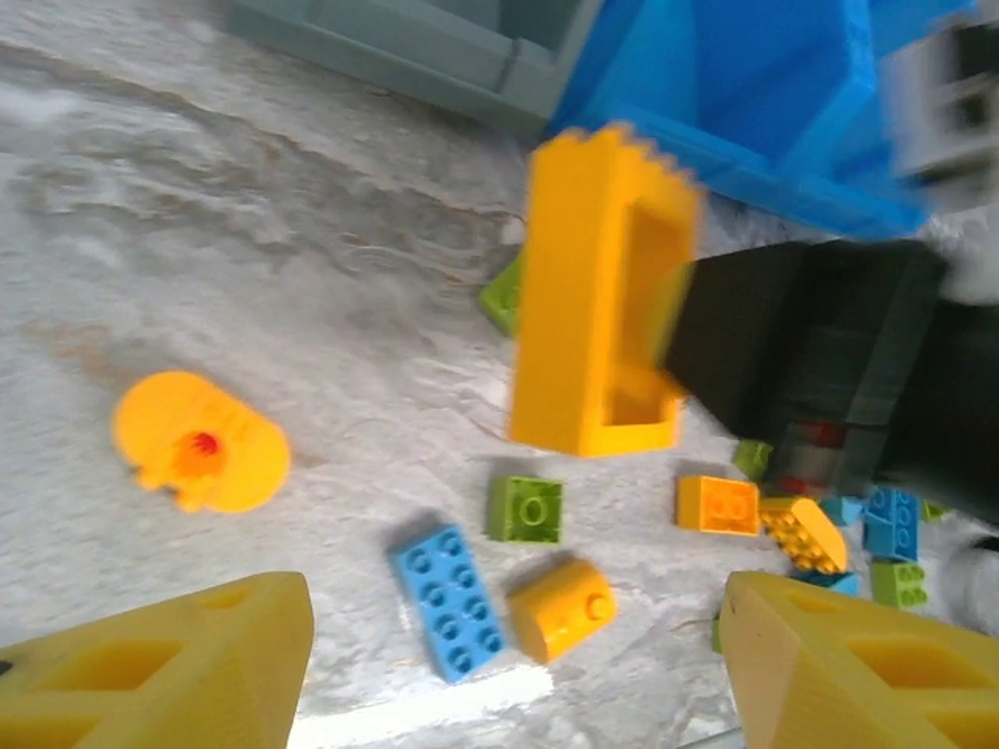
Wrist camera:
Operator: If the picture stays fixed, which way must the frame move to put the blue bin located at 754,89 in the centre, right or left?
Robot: Right.
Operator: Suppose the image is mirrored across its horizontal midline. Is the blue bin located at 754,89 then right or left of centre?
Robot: Right.
